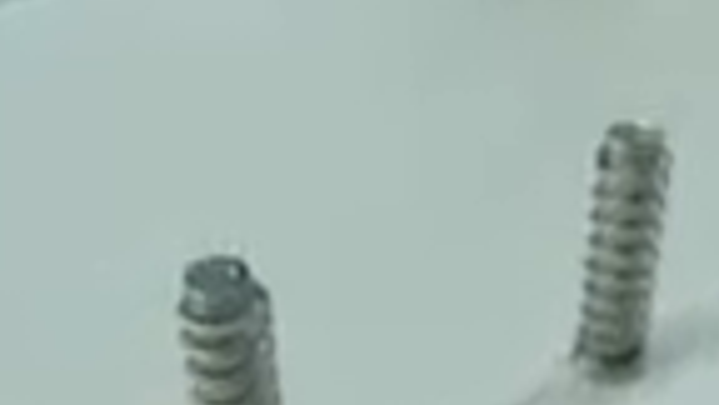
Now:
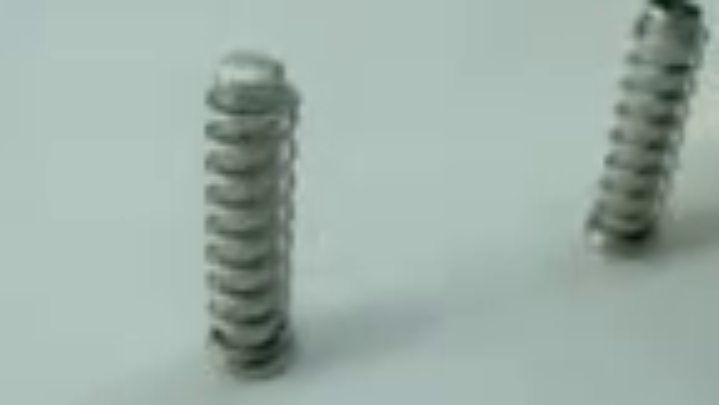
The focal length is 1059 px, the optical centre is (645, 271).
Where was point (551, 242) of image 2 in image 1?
[540, 372]
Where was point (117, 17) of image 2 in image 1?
[85, 165]
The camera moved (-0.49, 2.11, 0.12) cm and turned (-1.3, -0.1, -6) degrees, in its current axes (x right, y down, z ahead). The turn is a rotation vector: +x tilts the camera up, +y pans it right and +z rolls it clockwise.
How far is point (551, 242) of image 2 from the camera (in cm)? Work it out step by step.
Match in image 1: (540, 372)
Lens distortion: small
Corrected for the turn = (540, 372) rotated by (1.3, 0.1, 6) degrees = (533, 336)
Parallax in y = 336 − 242 = 94 px
Pixels from centre = 336 − 271 = 65 px
Depth = (focal length × move down − pixels from centre × move ahead) / parallax = (1059 × 2.11 − 65 × 0.12) / 94 = (2234.49 − 7.8) / 94 = 2226.69 / 94 = 23.7 cm
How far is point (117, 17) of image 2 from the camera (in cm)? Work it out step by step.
Match in image 1: (85, 165)
Lens distortion: too large to triangulate
Depth ≈ 28.8 cm
